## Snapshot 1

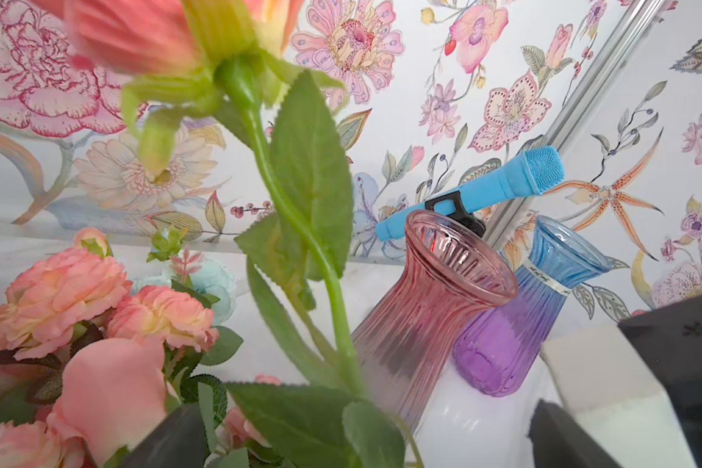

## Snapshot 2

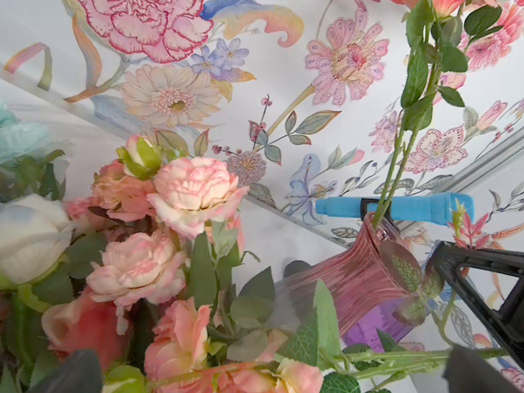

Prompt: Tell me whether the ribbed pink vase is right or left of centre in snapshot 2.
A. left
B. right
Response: B

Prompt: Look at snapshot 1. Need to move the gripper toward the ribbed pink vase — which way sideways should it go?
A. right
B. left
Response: A

